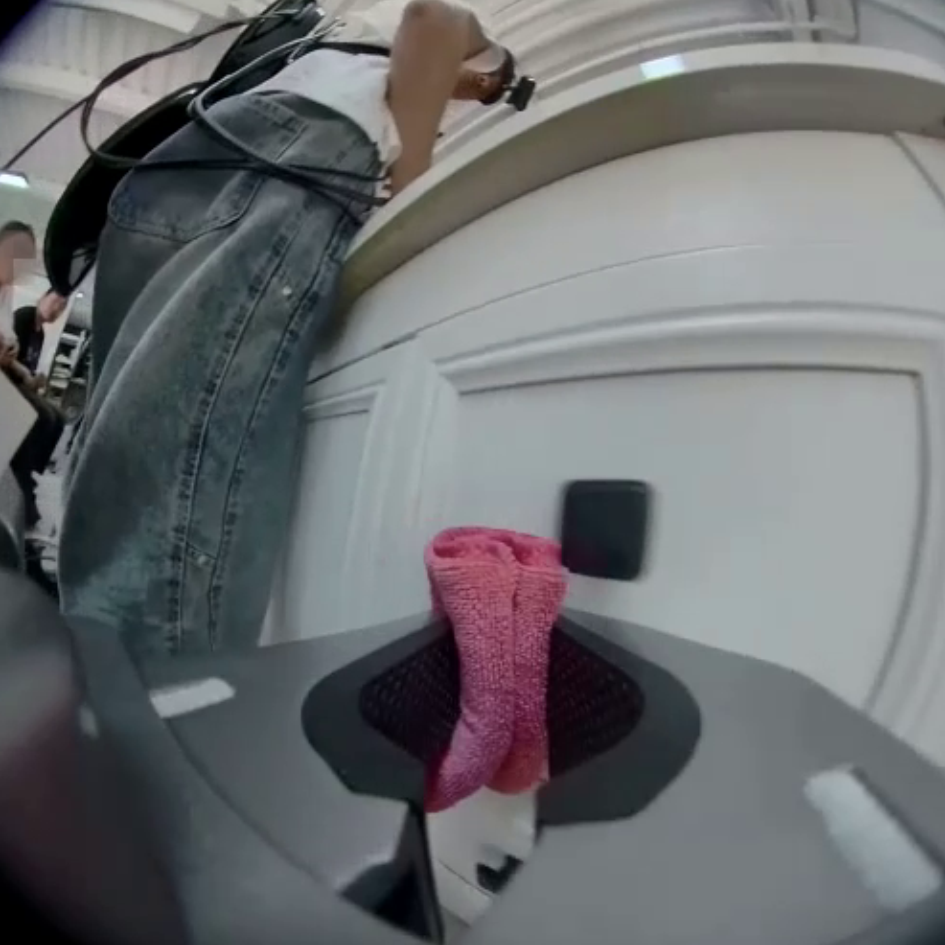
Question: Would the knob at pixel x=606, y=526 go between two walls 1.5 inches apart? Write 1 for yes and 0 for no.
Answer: 1

